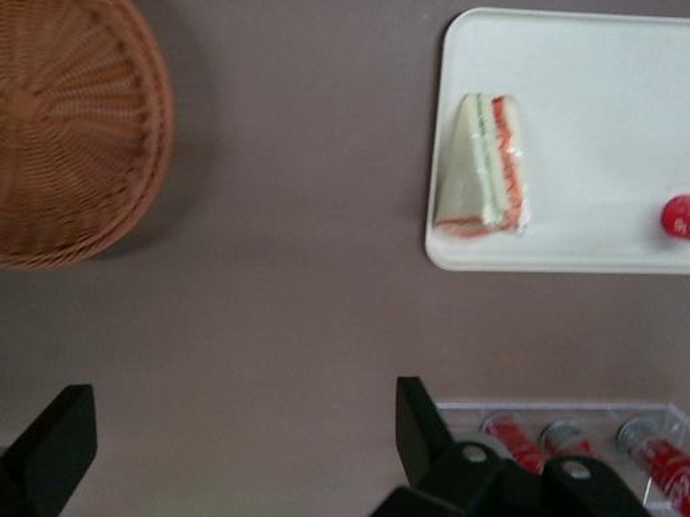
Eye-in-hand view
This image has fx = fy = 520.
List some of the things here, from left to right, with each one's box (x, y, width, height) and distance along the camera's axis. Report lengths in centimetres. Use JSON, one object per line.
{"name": "wrapped sandwich", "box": [435, 94, 94, 144], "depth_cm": 47.5}
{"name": "red bottle", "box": [481, 413, 65, 61], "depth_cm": 59.6}

